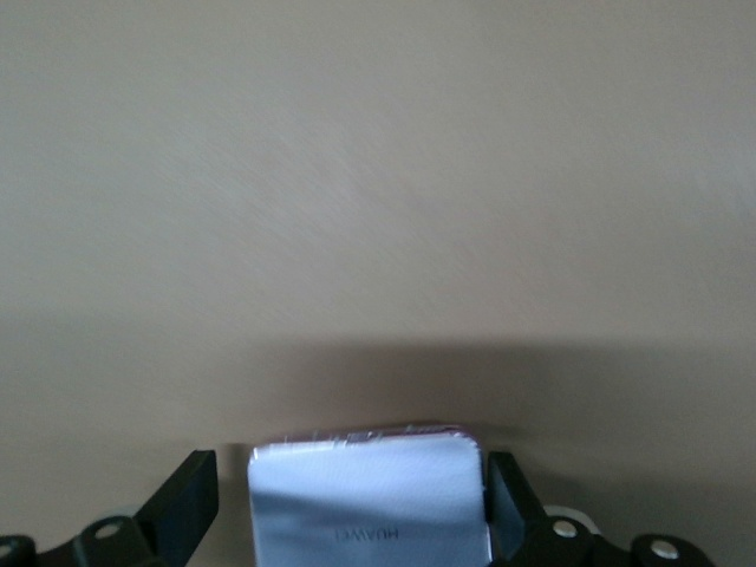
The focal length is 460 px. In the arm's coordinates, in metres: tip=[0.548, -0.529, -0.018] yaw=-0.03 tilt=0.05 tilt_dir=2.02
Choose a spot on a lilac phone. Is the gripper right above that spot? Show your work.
Lilac phone: at (366, 502)
Spot straight below the gripper: (352, 461)
Offset right in the picture: about 0.006 m
Offset up in the picture: about -0.003 m
Picture right, in the arm's axes = (cos(yaw), sin(yaw)) = (cos(-0.03), sin(-0.03)) = (1.000, -0.030)
Picture up, in the arm's axes = (-sin(yaw), cos(yaw)) = (0.030, 1.000)
Move = offset right * picture right + offset up * picture up = 0.006 * (1.000, -0.030) + (-0.003) * (0.030, 1.000) = (0.006, -0.003) m
New position = tip + move = (0.548, -0.529) + (0.006, -0.003) = (0.554, -0.532) m
Length of the move = sqrt(0.006^2 + (-0.003)^2) = 0.007 m
Lined up (within 0.02 m)? 0.007 < 0.02, so yes
